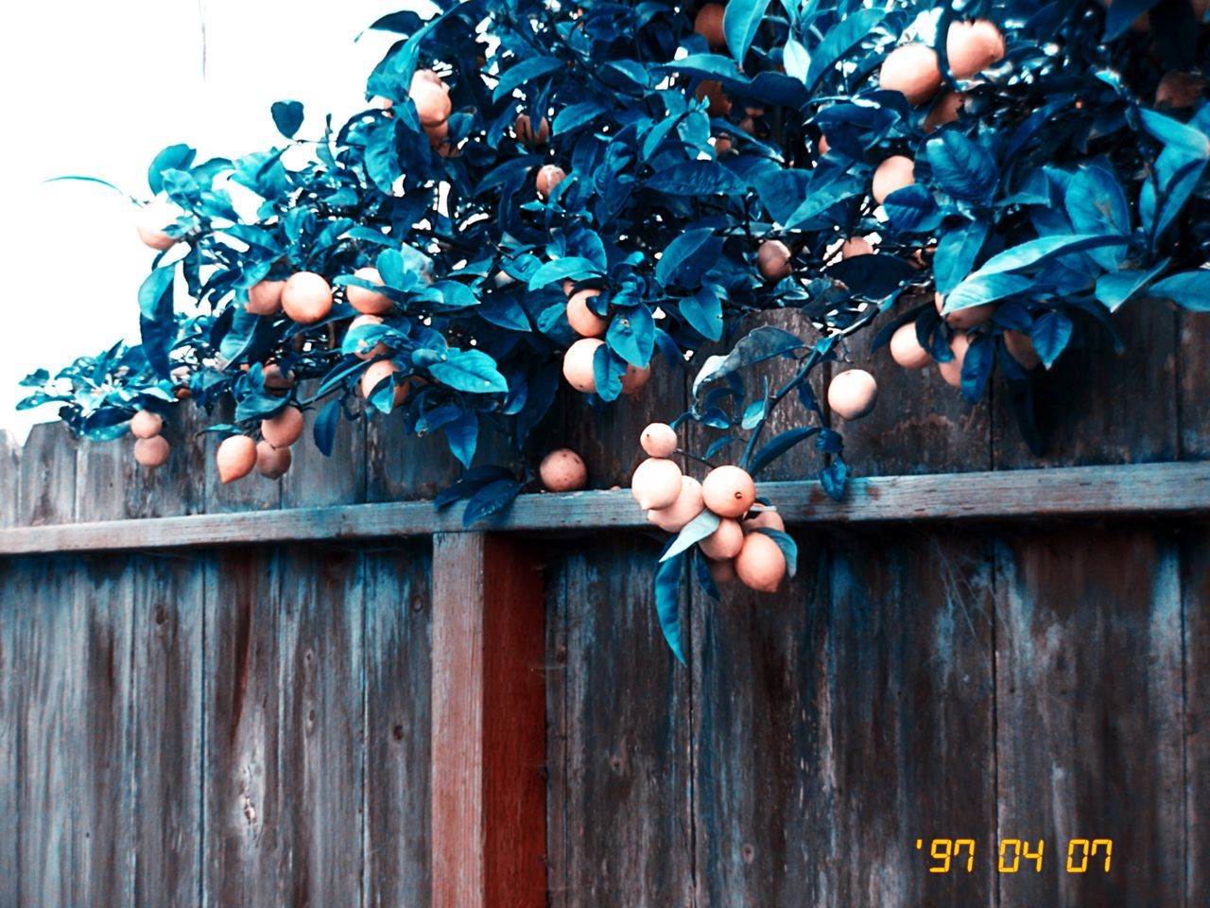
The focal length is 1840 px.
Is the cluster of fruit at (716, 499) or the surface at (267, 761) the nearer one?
The cluster of fruit at (716, 499).
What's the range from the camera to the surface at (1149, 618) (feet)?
7.1 feet.
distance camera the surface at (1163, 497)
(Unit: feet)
6.9 feet.
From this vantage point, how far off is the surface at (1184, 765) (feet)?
7.0 feet.
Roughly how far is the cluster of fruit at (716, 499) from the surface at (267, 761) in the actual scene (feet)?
4.1 feet.
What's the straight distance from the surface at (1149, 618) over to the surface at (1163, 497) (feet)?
0.5 feet.
